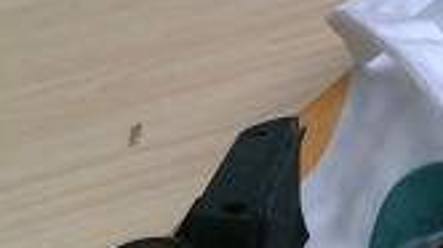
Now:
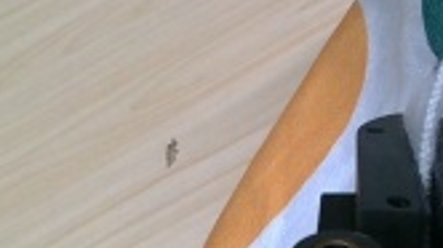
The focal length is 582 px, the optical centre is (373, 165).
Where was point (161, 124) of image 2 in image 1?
[128, 108]
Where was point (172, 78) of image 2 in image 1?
[144, 71]
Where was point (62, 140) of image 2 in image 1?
[27, 101]
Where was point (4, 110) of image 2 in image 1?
out of view
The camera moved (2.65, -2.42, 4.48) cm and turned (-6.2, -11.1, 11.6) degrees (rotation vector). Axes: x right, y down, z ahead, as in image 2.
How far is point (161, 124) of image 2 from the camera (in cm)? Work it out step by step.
In image 1: (128, 108)
Lens distortion: small
With the camera's turn undone = (128, 108) rotated by (6.2, 11.1, -11.6) degrees = (237, 87)
Disparity in x = 237 - 161 = 76 px
Pixels from centre = 237 - 373 = -136 px
Depth = (focal length × move right - pixels from centre × move ahead) / disparity = (582 × 2.65 - (-136) × 4.48) / 76 = (1542.3 - (-609.28)) / 76 = 2151.58 / 76 = 28.3 cm
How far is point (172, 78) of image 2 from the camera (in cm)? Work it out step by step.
In image 1: (144, 71)
Lens distortion: small
With the camera's turn undone = (144, 71) rotated by (6.2, 11.1, -11.6) degrees = (243, 48)
Disparity in x = 243 - 172 = 71 px
Pixels from centre = 243 - 373 = -130 px
Depth = (focal length × move right - pixels from centre × move ahead) / disparity = (582 × 2.65 - (-130) × 4.48) / 71 = (1542.3 - (-582.4)) / 71 = 2124.7 / 71 = 29.9 cm
